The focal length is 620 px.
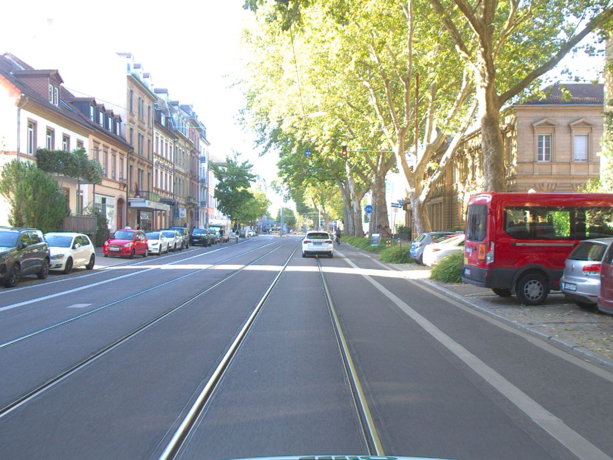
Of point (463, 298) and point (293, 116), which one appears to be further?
point (293, 116)

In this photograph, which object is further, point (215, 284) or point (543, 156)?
point (543, 156)

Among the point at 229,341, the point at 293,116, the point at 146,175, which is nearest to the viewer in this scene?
the point at 229,341

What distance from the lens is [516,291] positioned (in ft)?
45.7

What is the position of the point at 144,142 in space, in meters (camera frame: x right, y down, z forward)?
(-16.25, -8.38, 62.17)

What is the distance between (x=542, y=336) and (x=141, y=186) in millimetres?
55455

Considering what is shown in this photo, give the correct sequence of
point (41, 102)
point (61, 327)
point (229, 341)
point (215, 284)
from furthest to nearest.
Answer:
point (41, 102)
point (215, 284)
point (61, 327)
point (229, 341)

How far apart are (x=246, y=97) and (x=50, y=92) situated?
59.0ft

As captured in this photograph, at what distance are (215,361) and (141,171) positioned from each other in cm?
5676

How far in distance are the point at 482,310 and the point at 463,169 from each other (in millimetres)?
52624

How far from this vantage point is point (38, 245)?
20.4m

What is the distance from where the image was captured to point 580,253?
12.8m

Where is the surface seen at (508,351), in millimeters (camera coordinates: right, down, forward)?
(2762, 1582, 8424)

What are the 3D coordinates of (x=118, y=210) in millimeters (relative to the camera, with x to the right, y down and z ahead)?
(-16416, -1631, 54405)

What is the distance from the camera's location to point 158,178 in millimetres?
68860

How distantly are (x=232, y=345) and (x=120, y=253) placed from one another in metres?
27.1

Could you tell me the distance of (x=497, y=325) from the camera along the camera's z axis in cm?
1096

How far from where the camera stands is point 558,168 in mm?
46246

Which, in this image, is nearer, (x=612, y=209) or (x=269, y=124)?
(x=612, y=209)

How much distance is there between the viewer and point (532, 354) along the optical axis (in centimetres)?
829

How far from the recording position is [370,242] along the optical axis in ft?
156

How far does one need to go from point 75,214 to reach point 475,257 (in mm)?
34157

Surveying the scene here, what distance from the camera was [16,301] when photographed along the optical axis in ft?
45.4
